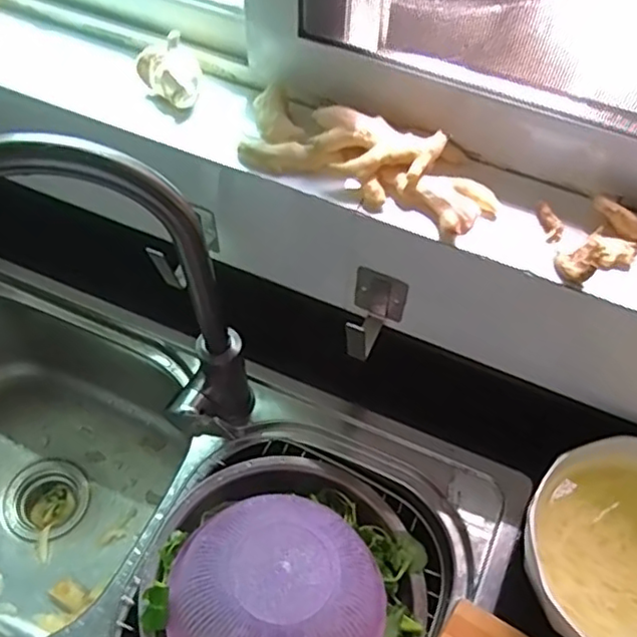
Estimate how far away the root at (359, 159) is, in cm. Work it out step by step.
Edges: (254, 114), (500, 205)
Physical size ≈ 22.1 cm
Size in the image = √((500 - 254)² + (205 - 114)²) = 262 px
Focal length ≈ 650 px
Distance = focal length · physical size / size in the image = 650 · 22.1 / 262 = 54.8 cm
